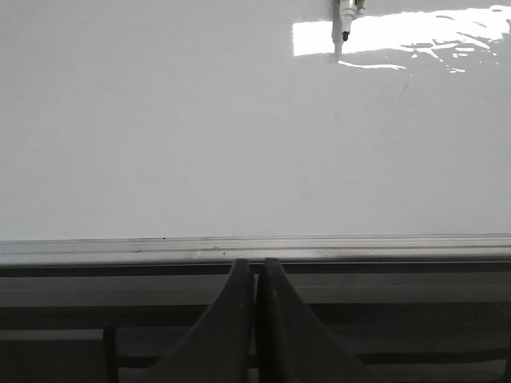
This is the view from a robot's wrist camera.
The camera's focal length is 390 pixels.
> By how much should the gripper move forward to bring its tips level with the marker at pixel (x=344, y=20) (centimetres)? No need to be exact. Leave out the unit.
26
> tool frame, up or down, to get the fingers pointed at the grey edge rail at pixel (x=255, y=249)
down
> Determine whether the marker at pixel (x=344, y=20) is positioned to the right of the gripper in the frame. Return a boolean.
true
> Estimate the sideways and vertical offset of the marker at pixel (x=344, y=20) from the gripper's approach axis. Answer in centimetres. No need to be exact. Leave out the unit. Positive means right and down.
[8, -8]
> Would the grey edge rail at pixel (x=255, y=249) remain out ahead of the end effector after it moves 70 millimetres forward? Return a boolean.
true
